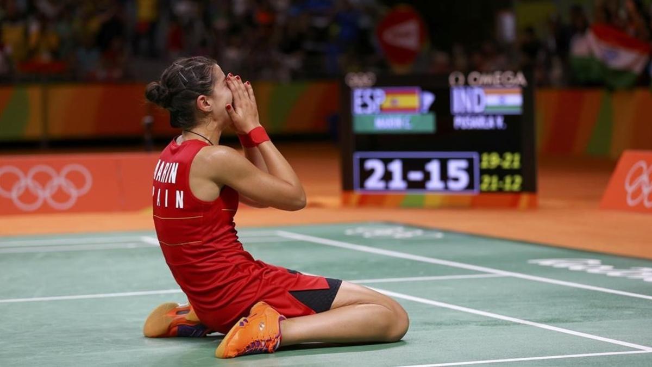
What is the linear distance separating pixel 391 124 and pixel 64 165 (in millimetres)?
4177

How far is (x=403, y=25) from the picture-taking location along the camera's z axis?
24531 mm

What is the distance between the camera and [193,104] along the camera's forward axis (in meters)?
6.81

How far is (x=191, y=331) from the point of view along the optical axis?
7.38 metres

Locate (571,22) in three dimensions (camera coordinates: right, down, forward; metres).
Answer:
(5.21, -3.42, 25.94)

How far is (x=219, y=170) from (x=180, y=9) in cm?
2308

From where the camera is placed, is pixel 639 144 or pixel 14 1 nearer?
pixel 639 144

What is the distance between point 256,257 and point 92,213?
15.9ft

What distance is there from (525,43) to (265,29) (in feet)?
22.1

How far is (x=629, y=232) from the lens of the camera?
1304 cm

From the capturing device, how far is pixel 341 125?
15.9 m

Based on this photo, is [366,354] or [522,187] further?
[522,187]

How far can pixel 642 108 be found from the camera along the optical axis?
22.1 metres

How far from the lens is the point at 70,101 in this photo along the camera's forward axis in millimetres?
27125

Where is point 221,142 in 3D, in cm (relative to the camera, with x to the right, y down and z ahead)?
(-252, -100, 2942)

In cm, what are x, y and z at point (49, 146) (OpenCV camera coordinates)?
(-625, -84, 2761)

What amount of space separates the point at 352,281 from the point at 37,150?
18.4 meters

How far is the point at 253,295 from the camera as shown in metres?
6.74

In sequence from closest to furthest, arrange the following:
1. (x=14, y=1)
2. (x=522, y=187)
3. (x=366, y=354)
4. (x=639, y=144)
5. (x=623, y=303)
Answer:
(x=366, y=354) → (x=623, y=303) → (x=522, y=187) → (x=639, y=144) → (x=14, y=1)

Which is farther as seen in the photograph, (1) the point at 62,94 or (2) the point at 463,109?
(1) the point at 62,94

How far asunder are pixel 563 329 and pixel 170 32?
2203 centimetres

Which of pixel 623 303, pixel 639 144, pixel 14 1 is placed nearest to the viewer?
pixel 623 303

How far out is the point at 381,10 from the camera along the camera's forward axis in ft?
105
